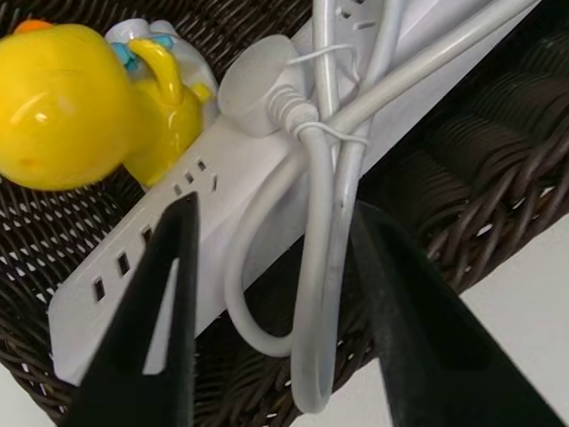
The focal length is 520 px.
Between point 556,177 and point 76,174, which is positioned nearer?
point 556,177

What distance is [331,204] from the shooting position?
145 mm

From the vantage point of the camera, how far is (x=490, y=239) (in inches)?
5.29

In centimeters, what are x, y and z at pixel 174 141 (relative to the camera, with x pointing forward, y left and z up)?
(19.5, 4.2, 2.7)

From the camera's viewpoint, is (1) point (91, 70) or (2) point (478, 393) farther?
(1) point (91, 70)

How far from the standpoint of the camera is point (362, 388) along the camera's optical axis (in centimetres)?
25.7

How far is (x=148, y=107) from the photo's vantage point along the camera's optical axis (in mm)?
188

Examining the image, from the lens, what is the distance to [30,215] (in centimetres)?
23.8

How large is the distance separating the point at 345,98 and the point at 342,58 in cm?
1.2

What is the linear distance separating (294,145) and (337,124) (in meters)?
0.015

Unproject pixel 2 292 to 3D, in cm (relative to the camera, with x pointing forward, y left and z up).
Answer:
(20.4, 11.8, -3.3)

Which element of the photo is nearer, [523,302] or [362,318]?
[362,318]

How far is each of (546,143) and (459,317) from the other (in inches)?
2.19

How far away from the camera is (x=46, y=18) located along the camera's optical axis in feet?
0.685

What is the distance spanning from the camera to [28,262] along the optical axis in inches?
8.79

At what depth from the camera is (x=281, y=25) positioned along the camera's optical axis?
0.785 ft

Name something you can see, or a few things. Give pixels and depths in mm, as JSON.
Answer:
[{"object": "white power strip", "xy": [238, 167], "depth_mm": 167}, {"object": "yellow duck toy", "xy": [62, 106], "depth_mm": 153}]

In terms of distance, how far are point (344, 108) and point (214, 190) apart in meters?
0.051
